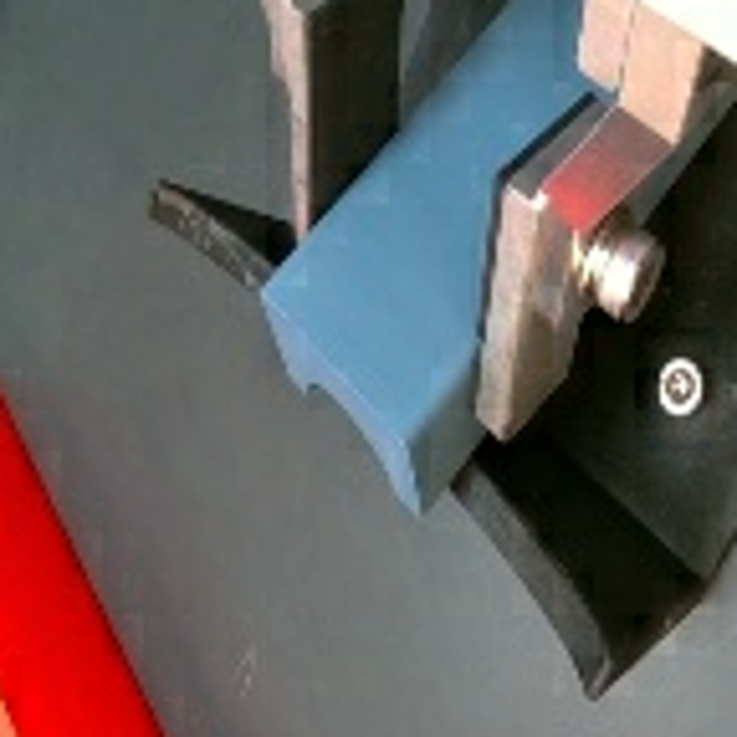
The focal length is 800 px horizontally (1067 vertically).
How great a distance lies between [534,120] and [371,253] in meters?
0.037

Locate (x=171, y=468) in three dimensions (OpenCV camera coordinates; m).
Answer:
(-0.068, 0.026, 0.278)

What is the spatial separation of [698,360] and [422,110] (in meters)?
0.075

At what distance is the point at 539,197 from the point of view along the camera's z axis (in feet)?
0.364

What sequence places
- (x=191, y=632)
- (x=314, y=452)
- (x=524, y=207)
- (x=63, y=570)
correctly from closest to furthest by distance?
(x=524, y=207), (x=314, y=452), (x=191, y=632), (x=63, y=570)

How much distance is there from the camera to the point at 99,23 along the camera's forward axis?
1.005ft

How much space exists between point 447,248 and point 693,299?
0.222ft

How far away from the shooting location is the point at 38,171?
0.325 metres

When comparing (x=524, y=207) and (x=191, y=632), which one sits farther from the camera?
(x=191, y=632)

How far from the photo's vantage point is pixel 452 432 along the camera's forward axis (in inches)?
5.43

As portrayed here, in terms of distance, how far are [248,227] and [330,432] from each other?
70mm

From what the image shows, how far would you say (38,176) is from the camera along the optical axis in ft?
1.065

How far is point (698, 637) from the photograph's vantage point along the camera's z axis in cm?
18.1

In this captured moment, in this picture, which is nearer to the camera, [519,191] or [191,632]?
[519,191]

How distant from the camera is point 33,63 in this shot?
0.329 metres

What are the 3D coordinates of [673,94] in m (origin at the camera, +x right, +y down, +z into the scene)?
(0.038, -0.025, 0.101)

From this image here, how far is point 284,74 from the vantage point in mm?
150

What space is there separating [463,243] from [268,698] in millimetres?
152

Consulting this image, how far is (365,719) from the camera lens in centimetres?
23.1

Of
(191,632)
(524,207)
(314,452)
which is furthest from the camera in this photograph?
(191,632)

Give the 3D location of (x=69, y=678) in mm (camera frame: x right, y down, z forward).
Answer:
(-102, 79, 268)

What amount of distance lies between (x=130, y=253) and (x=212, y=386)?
0.181 ft

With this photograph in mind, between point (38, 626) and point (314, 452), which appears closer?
point (314, 452)
